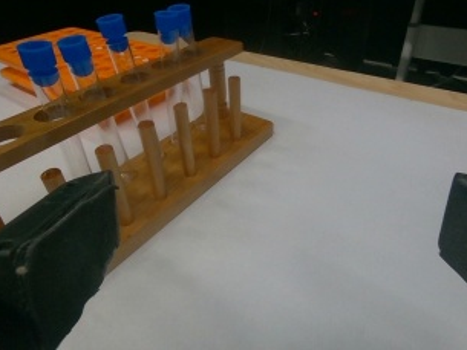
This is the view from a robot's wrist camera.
Q1. nearer the camera? the wooden rack or the blue cap seen at column 72, row 45
A1. The blue cap.

